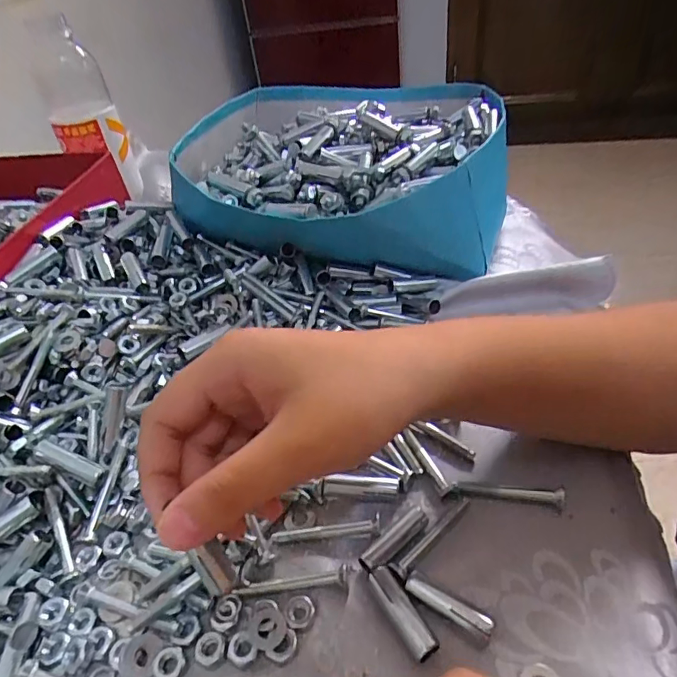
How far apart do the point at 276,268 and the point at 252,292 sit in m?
0.029

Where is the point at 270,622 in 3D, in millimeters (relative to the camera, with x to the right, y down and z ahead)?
(-30, 126, 224)

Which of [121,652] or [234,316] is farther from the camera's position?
[234,316]

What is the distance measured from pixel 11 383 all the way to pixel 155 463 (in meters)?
0.189

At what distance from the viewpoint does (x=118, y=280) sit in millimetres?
386

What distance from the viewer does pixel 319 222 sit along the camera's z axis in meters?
0.353

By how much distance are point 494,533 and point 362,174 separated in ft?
0.838

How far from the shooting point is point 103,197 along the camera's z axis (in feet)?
1.506

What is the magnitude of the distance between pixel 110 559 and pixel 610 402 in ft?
0.849

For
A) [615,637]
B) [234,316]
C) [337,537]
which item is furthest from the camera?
[234,316]

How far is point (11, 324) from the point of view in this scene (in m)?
0.333

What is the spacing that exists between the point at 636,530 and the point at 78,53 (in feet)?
1.934

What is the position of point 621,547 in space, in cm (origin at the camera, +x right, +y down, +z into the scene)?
(13.4, 9.9, 24.0)

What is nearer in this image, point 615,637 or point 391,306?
point 615,637

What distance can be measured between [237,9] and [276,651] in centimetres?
200.0

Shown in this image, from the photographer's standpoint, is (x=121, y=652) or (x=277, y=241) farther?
(x=277, y=241)

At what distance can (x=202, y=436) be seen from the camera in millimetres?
203

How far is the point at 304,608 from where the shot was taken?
8.98 inches

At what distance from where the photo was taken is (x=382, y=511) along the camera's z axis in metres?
0.265

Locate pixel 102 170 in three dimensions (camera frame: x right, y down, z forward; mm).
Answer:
(-217, -155, 467)

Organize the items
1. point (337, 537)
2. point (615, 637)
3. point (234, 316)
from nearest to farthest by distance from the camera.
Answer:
point (615, 637), point (337, 537), point (234, 316)

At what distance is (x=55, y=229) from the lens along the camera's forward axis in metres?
0.404

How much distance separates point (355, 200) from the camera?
1.219ft
